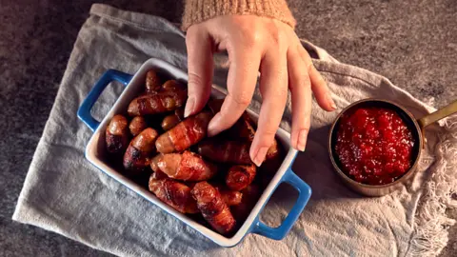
### Between the bacon-wrapped sausage at 187,167 and the white ceramic baking dish at 122,107, which object is physically bigger?
the white ceramic baking dish

### Width of the bacon-wrapped sausage at 187,167 please.
about 2.4 cm

### How much distance lies between the white ceramic baking dish at 122,107 and the bacon-wrapped sausage at 187,167, point to point?
about 9.2 cm

### Check whether the width of the white ceramic baking dish at 122,107 is under 27 cm. (Y/N)
Y

